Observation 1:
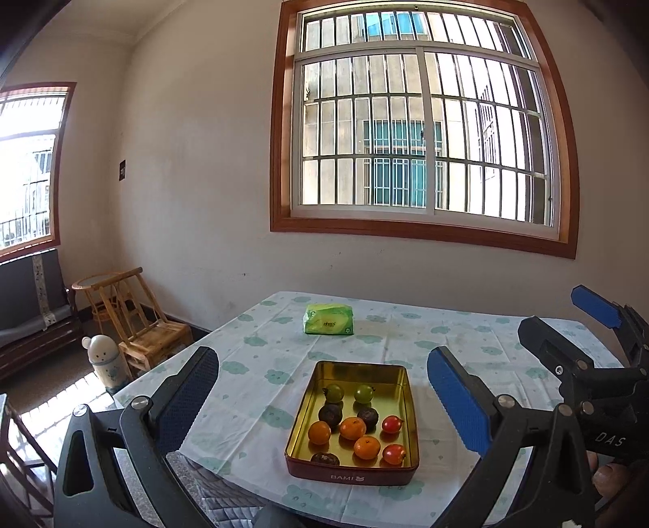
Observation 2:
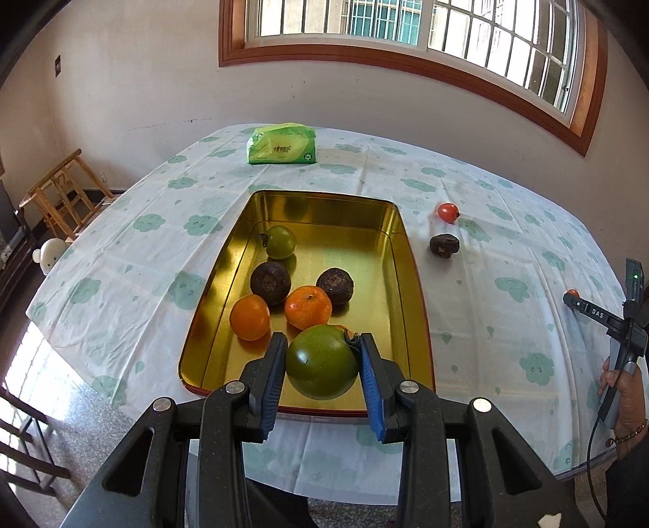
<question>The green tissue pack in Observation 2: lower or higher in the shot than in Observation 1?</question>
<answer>higher</answer>
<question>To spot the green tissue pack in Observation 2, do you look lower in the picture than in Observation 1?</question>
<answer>no</answer>
